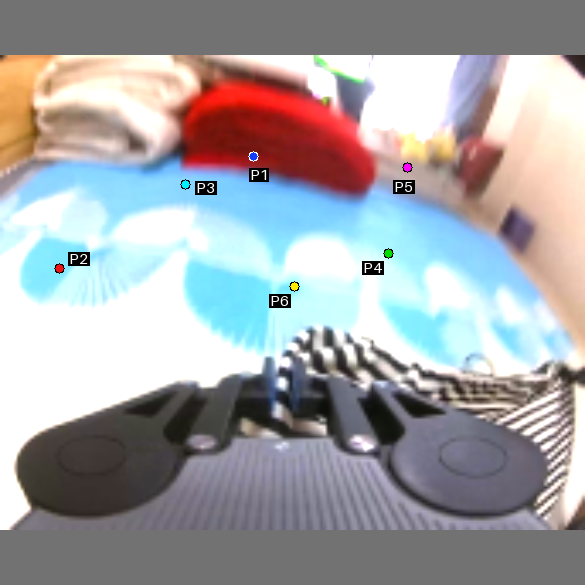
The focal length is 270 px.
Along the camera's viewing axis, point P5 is 114.3 centimeters out.
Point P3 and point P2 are 34.3 centimeters apart.
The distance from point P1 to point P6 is 45.6 centimeters.
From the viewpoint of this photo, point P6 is 37.7 centimeters away.
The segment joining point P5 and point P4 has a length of 91.2 centimeters.
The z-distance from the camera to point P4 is 53.8 centimeters.
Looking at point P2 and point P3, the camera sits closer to point P2.
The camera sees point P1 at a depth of 64.3 centimeters.
